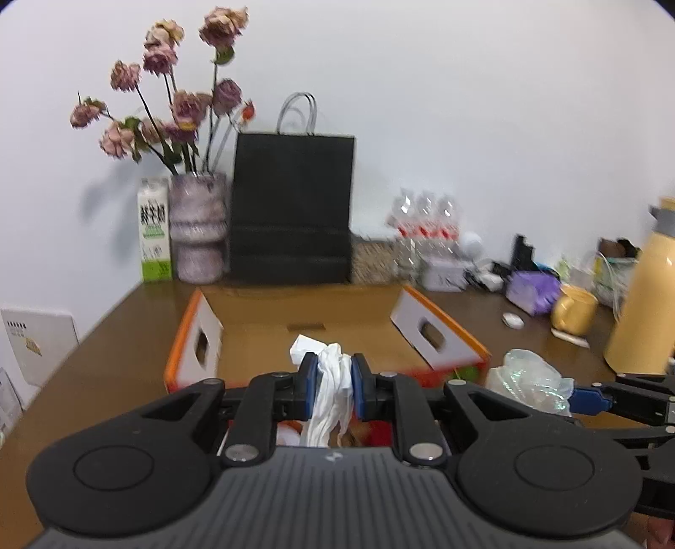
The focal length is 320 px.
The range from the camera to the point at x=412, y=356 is 45.1 centimetres.
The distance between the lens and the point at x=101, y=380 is 31.7 centimetres.
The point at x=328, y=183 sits 65.0 centimetres from the camera.
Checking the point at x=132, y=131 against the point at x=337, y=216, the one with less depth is the point at x=132, y=131.
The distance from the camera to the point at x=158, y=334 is 45.1 centimetres.
